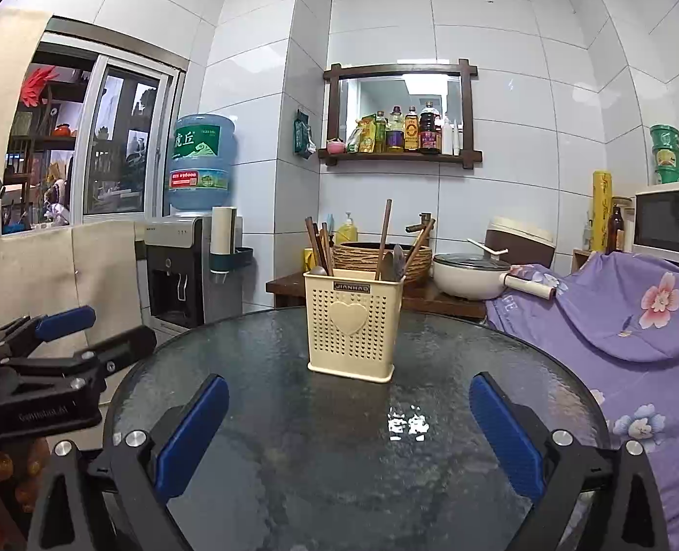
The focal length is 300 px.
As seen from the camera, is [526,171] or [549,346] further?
[526,171]

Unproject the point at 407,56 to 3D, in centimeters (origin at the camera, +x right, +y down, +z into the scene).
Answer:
(33.7, -113.5, 121.9)

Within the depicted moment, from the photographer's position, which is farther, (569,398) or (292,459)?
(569,398)

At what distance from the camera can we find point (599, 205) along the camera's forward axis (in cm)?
88.2

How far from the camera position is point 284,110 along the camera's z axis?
1098 mm

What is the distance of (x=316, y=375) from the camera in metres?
0.453

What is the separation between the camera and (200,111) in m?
1.212

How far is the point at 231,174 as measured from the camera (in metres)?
1.185

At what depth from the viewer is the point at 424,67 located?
1.156 m

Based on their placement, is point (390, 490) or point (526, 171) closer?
point (390, 490)

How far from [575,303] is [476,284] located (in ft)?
1.118

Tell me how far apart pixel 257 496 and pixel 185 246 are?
0.931 metres

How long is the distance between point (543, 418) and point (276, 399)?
374mm

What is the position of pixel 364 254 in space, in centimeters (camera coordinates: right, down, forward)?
(8.5, -7.3, 101.2)

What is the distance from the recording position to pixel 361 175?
141.1 centimetres

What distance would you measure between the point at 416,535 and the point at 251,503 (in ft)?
0.476

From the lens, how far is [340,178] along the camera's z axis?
144.8cm

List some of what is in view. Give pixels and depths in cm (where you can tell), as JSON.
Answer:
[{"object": "microwave", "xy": [674, 221]}, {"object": "cream perforated utensil holder", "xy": [352, 327], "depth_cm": 42.8}, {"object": "water dispenser", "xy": [177, 269]}, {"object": "white pan", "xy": [469, 275], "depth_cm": 88.0}, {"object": "purple flowered cloth", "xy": [641, 323]}, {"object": "woven basin", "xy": [356, 257], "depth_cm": 103.0}]
